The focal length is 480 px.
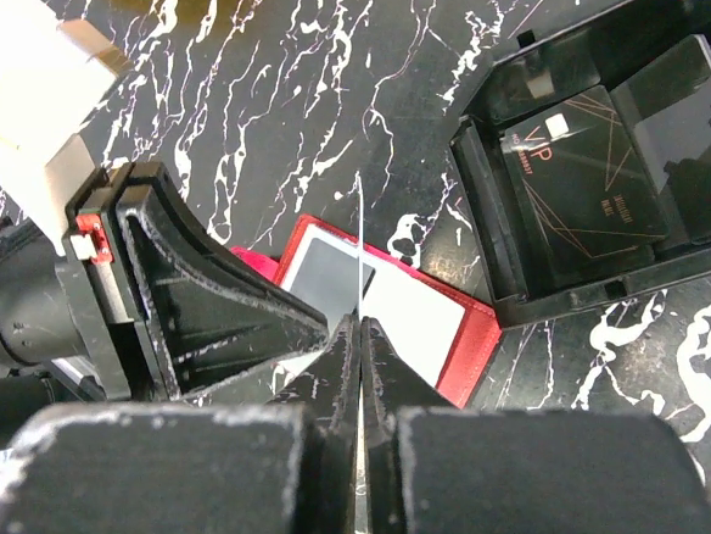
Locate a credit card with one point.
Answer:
(359, 242)

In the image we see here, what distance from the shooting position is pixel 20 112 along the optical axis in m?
0.158

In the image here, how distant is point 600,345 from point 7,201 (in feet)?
1.946

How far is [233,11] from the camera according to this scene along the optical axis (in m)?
0.392

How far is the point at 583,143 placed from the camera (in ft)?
0.799

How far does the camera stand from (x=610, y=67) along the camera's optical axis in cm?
22.8

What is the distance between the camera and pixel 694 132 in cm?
22.0

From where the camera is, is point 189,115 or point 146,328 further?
point 189,115

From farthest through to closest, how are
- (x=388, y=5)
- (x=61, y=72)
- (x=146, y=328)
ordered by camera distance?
(x=388, y=5)
(x=146, y=328)
(x=61, y=72)

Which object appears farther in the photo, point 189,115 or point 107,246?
point 189,115

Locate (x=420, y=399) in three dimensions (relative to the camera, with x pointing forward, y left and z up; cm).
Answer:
(8.4, -1.2, -2.3)

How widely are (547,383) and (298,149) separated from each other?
228mm

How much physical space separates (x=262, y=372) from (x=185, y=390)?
0.129m

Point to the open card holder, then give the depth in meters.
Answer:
(474, 349), 0.275 meters

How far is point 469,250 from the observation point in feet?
0.933

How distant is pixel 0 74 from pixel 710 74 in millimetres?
285

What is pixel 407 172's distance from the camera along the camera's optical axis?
308mm

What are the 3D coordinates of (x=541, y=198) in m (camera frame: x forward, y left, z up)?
(0.251, -0.099, 0.037)

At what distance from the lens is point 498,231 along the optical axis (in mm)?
236
